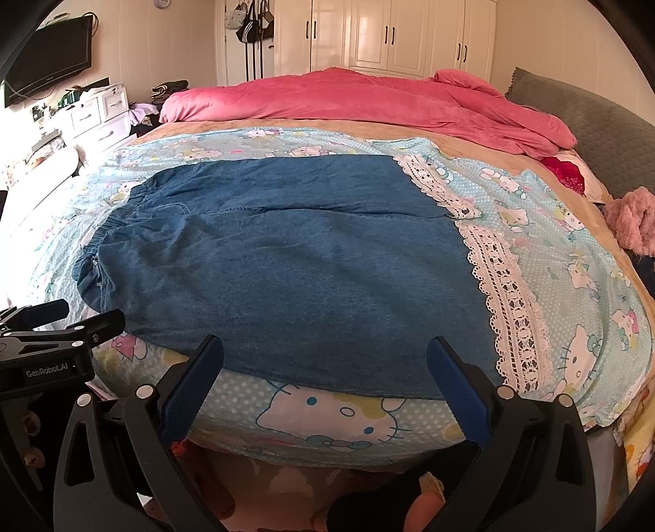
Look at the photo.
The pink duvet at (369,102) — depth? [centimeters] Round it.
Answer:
68
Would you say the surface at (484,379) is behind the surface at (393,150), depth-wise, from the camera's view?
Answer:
No
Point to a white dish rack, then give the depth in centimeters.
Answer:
Not in view
